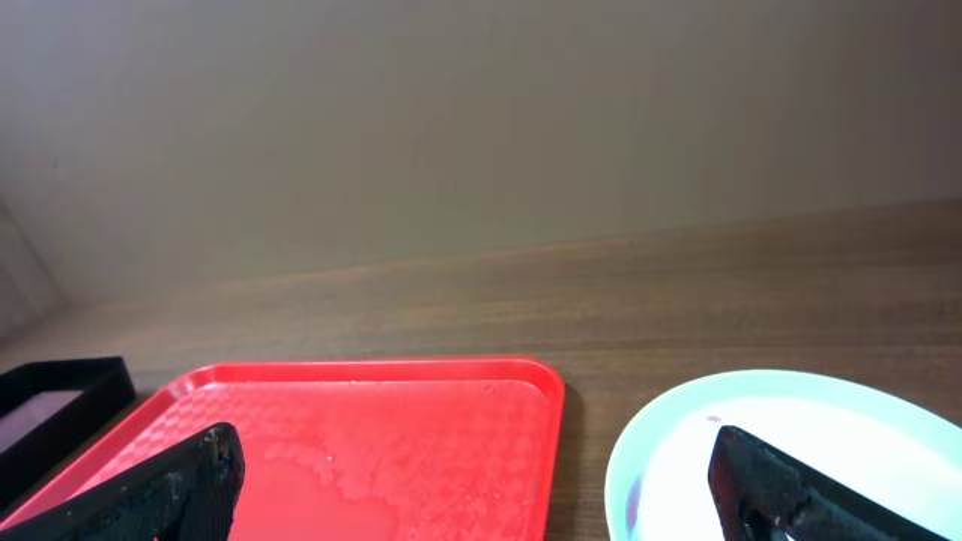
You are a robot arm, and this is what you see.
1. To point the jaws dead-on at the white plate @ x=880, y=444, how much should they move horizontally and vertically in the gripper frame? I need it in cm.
Right 22.2cm, then down 12.8cm.
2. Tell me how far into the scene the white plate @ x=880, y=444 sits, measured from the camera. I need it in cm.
~26.7cm.
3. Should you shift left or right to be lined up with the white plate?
Right.
